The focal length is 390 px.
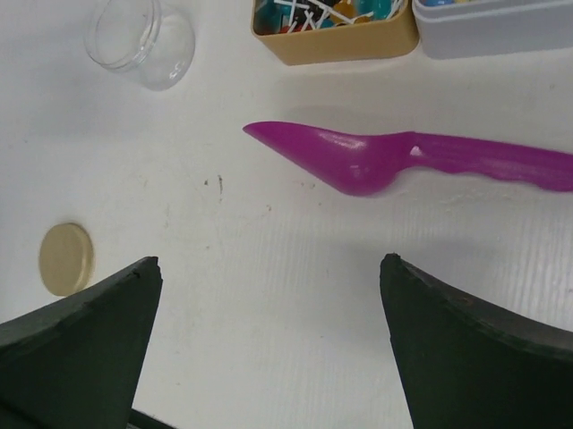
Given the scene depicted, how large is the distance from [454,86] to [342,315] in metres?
0.184

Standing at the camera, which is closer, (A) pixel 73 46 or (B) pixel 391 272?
(B) pixel 391 272

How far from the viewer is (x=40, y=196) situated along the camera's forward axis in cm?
46.9

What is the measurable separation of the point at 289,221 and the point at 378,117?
106 mm

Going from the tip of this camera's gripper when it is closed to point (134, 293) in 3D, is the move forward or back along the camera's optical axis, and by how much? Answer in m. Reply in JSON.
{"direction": "back", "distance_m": 0.031}

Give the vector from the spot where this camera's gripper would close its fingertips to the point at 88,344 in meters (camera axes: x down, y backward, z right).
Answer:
(0.012, 0.060, -0.040)

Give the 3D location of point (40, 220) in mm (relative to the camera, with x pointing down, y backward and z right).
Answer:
(7, -465, -305)

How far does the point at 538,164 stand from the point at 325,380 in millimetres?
207

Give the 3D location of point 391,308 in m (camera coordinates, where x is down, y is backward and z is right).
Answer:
(0.033, -0.136, 0.037)

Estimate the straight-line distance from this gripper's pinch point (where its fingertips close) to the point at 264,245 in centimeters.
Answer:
18.0

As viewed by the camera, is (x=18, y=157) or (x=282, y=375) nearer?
(x=282, y=375)

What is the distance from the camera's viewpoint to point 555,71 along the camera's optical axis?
0.249 m

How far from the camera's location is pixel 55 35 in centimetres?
48.1

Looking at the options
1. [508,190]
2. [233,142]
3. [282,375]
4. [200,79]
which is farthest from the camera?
[200,79]

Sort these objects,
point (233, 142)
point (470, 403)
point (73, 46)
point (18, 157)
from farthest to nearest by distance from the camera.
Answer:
point (18, 157), point (73, 46), point (233, 142), point (470, 403)

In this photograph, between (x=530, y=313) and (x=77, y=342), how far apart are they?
25.7cm

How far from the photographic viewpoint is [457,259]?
26.4cm

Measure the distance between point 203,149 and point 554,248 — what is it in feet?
0.934

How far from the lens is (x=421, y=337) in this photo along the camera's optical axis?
109 millimetres

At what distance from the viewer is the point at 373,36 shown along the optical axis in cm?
26.7

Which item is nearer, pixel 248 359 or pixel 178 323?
pixel 248 359

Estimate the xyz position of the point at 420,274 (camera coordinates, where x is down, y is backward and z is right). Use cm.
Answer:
(1.9, -12.2, 4.2)

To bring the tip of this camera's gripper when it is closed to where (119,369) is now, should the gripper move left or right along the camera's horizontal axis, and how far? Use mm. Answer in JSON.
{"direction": "left", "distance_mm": 41}

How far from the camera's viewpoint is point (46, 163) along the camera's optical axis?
1.539 feet

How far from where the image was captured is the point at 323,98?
0.315 metres

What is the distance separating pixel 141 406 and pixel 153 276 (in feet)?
1.001

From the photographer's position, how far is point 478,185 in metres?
0.262
